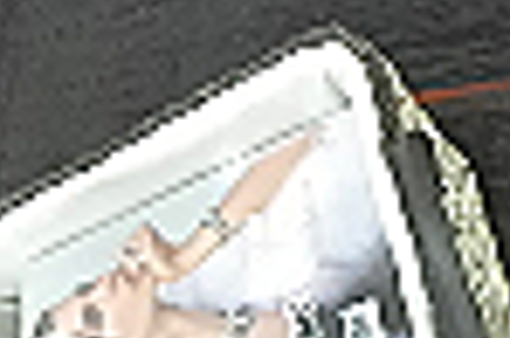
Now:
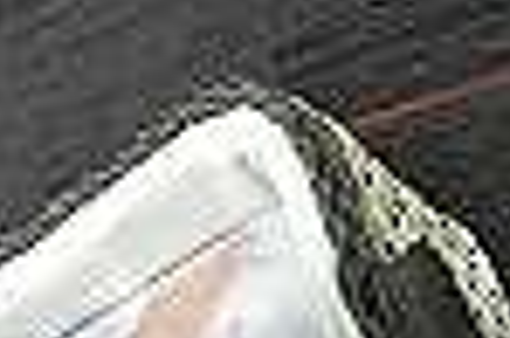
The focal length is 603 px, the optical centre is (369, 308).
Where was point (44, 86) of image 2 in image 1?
[127, 29]
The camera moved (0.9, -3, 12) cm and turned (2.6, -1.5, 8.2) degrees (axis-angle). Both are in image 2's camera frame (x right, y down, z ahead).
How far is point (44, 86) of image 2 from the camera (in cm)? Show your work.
Same point in image 1: (127, 29)
Lens distortion: small
Without the rotation = (127, 29) rotated by (-2.6, 1.5, -8.2) degrees = (115, 99)
Shift in x = 115 − 44 = 71 px
Pixels from centre = 115 − 369 = -254 px
Depth = (focal length × move right − pixels from centre × move ahead) ÷ shift = (603 × 0.9 − (-254) × 12) ÷ 71 = (542.7 − (-3048)) ÷ 71 = 3590.7 ÷ 71 = 50.6 cm
